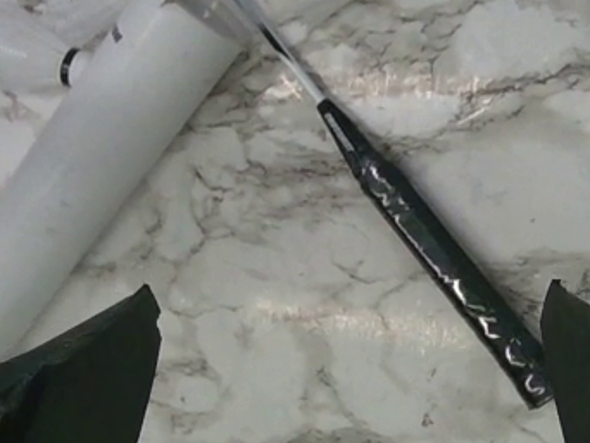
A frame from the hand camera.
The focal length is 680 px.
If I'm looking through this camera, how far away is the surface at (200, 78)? approximately 39.6 centimetres
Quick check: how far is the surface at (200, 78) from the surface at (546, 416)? approximately 27.6 centimetres
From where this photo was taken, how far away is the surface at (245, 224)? approximately 44.2 centimetres
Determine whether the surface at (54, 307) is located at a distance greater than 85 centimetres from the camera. no
